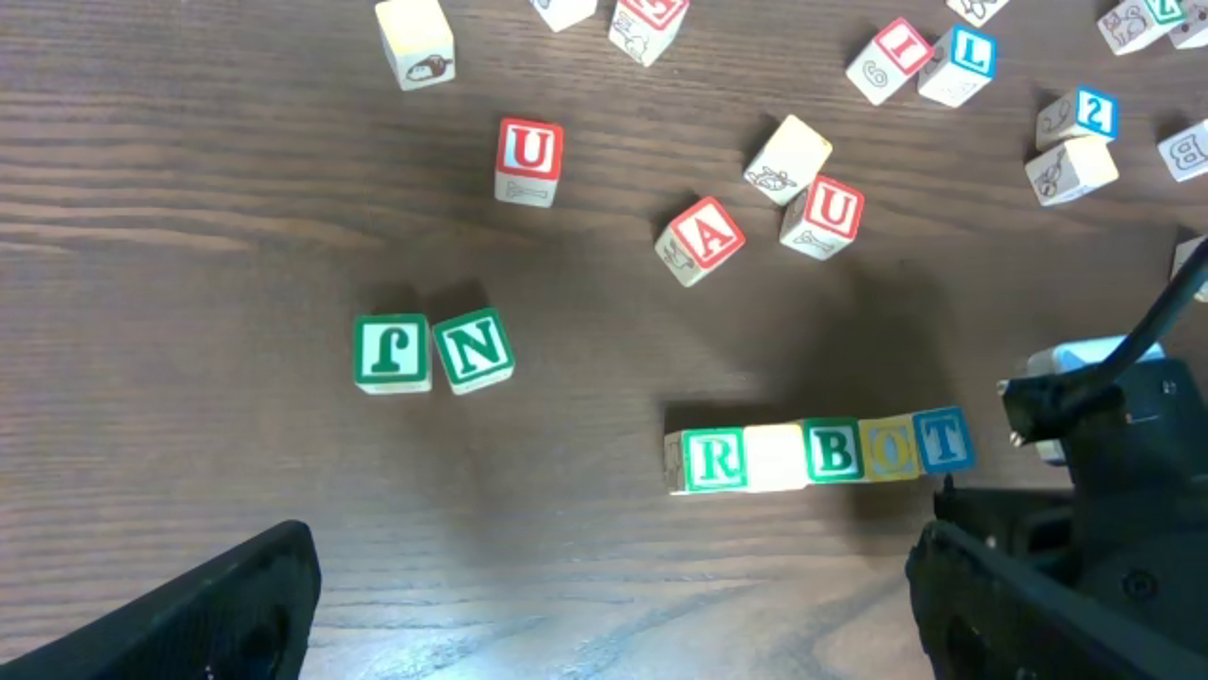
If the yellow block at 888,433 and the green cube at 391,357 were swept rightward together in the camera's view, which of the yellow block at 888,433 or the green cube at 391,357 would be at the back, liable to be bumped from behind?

the green cube

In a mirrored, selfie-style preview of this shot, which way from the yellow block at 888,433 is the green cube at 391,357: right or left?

right

